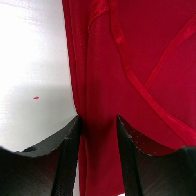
Question: left/right distance from the fingertips to the napkin near (104, 81)
A rough figure will do. Reply in plain English.
Answer: Measured sideways from the fingers, the position of the napkin near (104, 81) is 7 millimetres to the right.

Question: How far does the hand need to go straight ahead to be even with the napkin near (104, 81)? A rough figure will do. Reply in plain English.
Answer: The gripper's remaining advance to be level with the napkin near (104, 81) is 27 millimetres.

